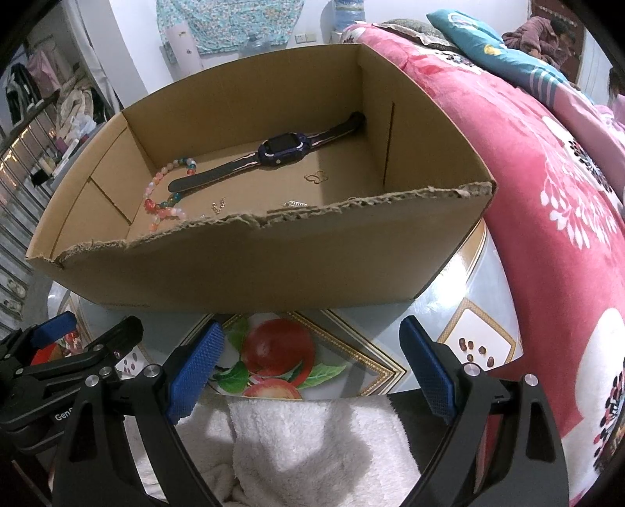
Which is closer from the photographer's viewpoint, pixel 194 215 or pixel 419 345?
pixel 419 345

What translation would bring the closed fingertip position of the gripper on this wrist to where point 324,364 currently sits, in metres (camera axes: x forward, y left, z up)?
(0.017, -0.008, -0.034)

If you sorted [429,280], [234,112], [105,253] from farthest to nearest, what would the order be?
1. [234,112]
2. [429,280]
3. [105,253]

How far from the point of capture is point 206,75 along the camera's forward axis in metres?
0.180

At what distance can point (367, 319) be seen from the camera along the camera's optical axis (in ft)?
0.512

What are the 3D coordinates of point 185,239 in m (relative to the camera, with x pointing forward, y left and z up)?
(0.074, 0.042, 0.006)

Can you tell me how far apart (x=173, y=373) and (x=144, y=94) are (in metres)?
2.040

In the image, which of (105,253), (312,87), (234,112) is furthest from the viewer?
(234,112)

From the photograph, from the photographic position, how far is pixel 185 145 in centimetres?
25.5

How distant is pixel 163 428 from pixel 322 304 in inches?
4.72

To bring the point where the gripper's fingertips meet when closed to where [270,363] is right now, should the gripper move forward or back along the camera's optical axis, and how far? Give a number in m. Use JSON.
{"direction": "forward", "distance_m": 0.021}

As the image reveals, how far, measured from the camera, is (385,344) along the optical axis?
146mm

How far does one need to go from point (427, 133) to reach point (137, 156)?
0.325 meters

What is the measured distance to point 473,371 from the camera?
0.063 m

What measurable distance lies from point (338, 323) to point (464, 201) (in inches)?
4.61

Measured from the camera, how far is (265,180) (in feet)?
0.753

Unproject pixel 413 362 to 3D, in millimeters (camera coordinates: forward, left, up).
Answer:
(91, -45, -45)

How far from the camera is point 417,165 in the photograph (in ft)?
0.405

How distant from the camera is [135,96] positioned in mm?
1133

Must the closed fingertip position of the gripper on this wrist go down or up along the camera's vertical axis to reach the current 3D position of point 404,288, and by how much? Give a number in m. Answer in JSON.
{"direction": "up", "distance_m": 0.019}

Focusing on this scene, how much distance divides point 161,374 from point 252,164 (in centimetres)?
22.0

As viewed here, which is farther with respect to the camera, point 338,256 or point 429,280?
point 429,280

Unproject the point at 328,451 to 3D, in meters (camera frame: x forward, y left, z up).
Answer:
(0.132, -0.013, -0.141)

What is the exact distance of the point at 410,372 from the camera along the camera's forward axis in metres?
0.135

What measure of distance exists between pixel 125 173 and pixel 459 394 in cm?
35.0

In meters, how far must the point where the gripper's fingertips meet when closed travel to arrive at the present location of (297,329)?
0.033

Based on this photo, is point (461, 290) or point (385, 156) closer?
point (461, 290)
